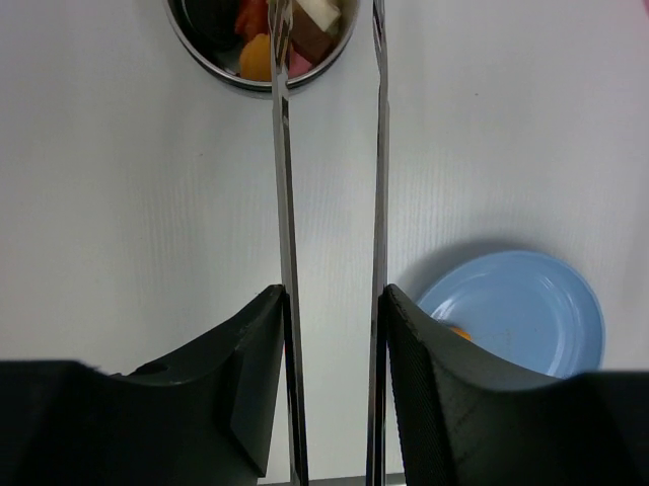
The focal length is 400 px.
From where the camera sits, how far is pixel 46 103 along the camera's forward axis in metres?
0.284

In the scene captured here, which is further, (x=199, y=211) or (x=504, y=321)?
(x=504, y=321)

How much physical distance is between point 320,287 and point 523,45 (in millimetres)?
261

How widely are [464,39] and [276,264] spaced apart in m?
0.237

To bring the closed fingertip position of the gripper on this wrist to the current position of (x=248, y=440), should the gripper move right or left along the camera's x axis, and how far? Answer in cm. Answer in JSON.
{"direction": "left", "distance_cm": 2.0}

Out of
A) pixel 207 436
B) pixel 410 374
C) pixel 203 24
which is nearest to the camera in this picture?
pixel 207 436

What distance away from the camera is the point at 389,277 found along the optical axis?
0.346m

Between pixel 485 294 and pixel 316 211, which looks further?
pixel 485 294

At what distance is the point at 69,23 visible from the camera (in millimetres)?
276

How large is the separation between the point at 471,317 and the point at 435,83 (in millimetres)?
205

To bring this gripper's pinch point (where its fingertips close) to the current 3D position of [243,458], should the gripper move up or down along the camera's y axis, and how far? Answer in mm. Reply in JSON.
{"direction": "down", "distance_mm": 28}

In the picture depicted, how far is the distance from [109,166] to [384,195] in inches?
8.50

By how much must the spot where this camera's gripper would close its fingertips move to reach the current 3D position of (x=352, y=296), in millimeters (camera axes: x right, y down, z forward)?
(19, 27, 196)

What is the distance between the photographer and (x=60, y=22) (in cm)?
27.6

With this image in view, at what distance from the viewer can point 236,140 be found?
0.307 m

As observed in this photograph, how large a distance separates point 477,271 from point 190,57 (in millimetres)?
286

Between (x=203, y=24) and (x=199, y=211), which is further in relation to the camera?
(x=199, y=211)

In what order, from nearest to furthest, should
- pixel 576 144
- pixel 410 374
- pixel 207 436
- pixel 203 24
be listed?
1. pixel 207 436
2. pixel 410 374
3. pixel 203 24
4. pixel 576 144

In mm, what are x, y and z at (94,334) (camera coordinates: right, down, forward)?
(-193, 75, 322)

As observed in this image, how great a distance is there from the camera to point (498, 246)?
35.4 centimetres

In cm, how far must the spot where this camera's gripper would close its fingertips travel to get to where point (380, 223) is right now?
19.0

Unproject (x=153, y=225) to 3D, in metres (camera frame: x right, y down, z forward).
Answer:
(-0.139, -0.015, 0.311)

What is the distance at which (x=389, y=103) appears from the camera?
1.038ft

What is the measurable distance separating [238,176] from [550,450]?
297mm

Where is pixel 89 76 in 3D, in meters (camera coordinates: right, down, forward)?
(-0.174, -0.122, 0.284)

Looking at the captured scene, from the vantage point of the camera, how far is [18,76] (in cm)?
27.9

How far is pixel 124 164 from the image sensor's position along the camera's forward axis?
0.299 metres
